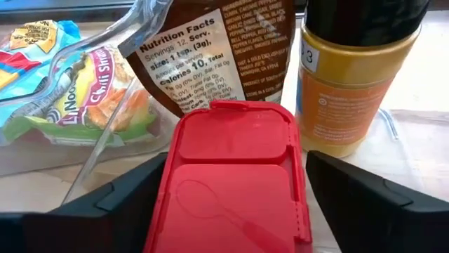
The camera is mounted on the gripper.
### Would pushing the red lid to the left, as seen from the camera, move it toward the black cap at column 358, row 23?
no

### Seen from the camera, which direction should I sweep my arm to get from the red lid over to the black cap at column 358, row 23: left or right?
right

